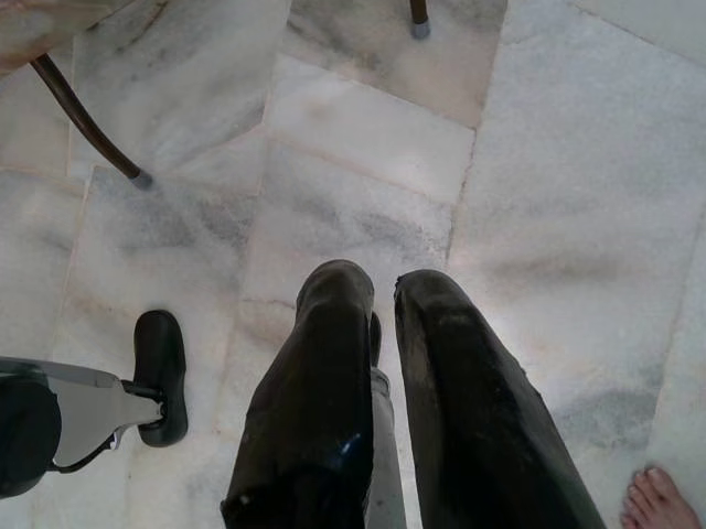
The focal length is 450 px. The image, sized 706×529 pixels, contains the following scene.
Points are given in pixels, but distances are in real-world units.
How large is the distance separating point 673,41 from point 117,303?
2.953ft

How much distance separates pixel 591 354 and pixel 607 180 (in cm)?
24.6

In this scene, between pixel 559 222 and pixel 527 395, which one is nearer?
pixel 527 395

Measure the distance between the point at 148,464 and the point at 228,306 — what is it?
0.267 m

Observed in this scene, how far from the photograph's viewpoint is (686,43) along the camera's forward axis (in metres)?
0.633

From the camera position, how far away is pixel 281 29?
2.164 feet

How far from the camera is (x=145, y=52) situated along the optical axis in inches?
26.78

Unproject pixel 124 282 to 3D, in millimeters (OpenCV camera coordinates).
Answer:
(-341, 35, 674)

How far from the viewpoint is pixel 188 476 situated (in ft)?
2.160

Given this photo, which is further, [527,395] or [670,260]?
[670,260]

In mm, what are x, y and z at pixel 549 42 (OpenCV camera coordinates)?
(289, -314, 637)

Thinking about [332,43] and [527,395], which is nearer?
[527,395]

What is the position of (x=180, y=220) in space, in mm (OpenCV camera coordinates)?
(-254, -58, 668)

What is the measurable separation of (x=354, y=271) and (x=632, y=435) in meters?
0.692

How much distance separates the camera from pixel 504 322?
2.061 ft

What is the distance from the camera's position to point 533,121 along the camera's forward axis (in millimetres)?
633

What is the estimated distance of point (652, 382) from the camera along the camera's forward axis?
0.609 metres

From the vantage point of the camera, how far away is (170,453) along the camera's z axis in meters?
0.662

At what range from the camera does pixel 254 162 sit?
661 millimetres

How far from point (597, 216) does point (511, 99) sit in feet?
0.675

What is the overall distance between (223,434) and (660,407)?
0.616 metres
